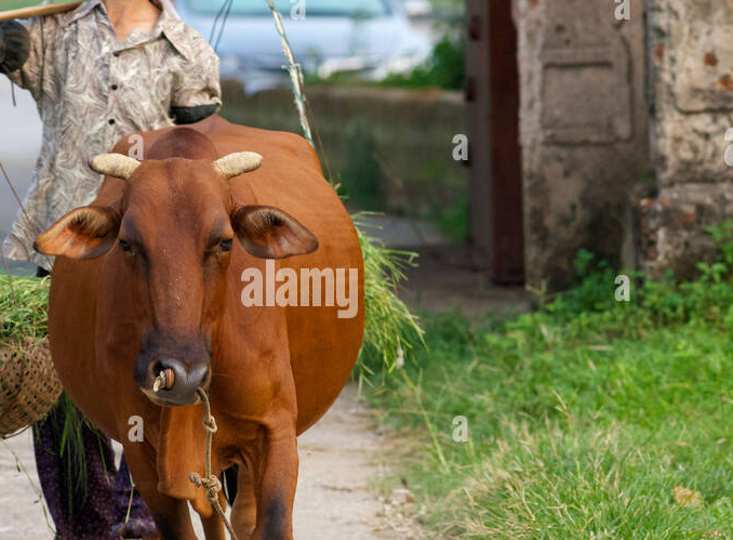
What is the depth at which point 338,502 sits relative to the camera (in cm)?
1286

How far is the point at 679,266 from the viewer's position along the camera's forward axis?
1608 cm

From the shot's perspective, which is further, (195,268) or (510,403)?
(510,403)

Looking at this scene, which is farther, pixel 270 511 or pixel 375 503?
pixel 375 503

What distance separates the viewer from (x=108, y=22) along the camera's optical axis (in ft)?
34.2

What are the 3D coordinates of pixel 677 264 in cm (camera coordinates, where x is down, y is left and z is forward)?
(-2, -133, 1608)

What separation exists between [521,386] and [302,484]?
3.96 ft

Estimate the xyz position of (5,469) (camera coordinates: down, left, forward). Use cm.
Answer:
(75, 136, 1415)

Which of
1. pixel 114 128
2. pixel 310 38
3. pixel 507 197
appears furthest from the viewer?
pixel 310 38

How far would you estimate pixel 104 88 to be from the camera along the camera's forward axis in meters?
10.4

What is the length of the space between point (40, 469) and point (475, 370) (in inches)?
179

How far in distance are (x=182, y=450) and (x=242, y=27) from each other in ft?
72.2

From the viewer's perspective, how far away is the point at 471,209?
70.9 feet

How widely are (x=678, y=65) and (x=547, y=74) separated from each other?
70.6 inches

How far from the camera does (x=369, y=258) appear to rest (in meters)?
11.5

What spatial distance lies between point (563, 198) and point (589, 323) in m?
2.17

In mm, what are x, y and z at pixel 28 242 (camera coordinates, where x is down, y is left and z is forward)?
(-76, 952, 10574)

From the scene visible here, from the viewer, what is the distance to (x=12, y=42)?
10.4 meters

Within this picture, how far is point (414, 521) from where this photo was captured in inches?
486

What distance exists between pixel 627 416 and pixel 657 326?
244 centimetres

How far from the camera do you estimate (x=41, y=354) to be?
32.9 ft

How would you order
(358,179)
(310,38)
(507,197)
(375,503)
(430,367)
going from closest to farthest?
(375,503), (430,367), (507,197), (358,179), (310,38)
